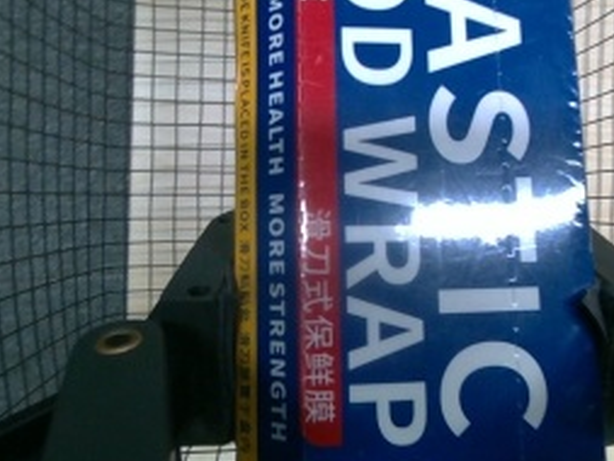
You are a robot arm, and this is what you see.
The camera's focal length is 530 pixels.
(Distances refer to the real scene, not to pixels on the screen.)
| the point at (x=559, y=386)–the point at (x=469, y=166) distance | 0.033 metres |
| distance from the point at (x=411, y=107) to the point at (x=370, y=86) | 0.007 metres |
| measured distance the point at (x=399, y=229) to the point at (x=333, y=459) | 0.032 metres |
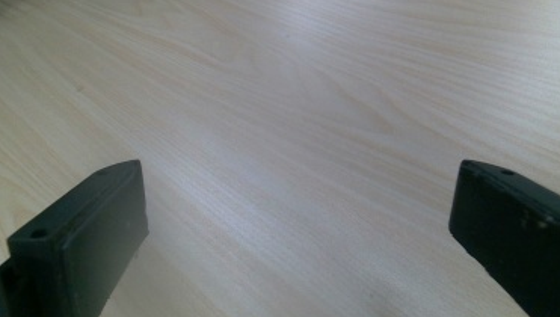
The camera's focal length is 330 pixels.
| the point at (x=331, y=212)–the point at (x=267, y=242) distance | 0.035 metres |
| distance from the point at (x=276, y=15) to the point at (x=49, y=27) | 0.212 metres |
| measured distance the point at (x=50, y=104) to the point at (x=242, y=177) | 0.162 metres |
